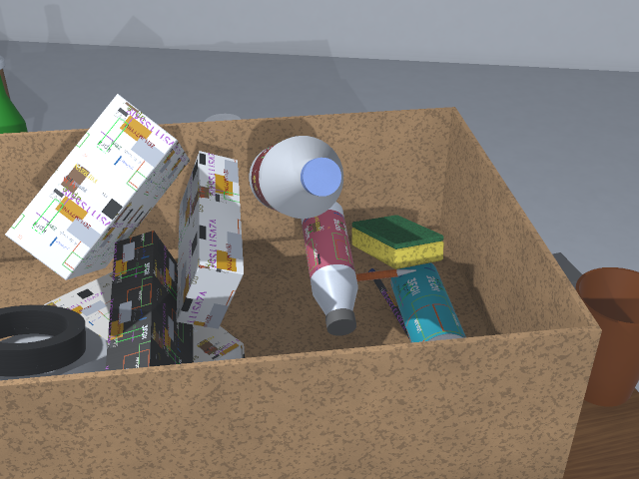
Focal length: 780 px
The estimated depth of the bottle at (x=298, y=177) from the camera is 635 mm.
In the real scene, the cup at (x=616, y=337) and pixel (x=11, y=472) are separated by 513 mm, point to point.
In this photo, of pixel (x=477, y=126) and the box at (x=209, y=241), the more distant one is pixel (x=477, y=126).
